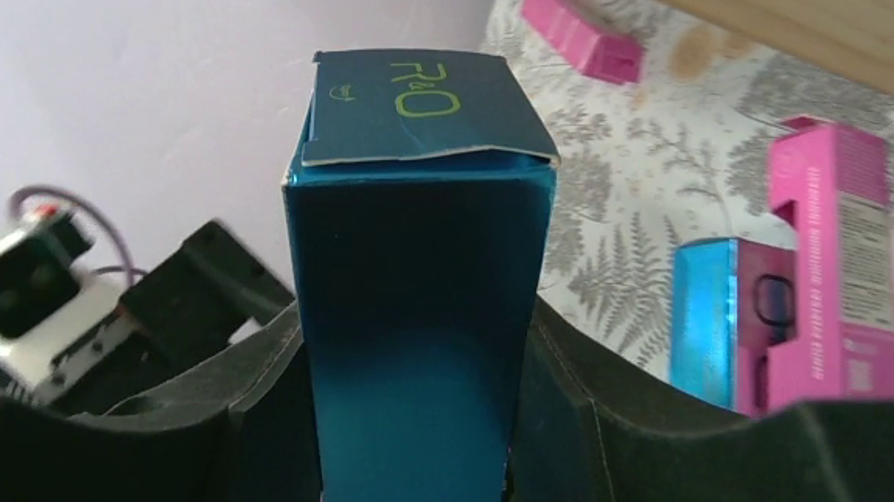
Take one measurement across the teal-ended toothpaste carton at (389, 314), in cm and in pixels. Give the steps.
True span ≈ 3.7 cm
Endpoints: (300, 314), (530, 314)
Span in the image = 530 − 300 = 230 px
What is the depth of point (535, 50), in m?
0.610
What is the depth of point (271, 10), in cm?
72.2
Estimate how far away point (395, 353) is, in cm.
10.3
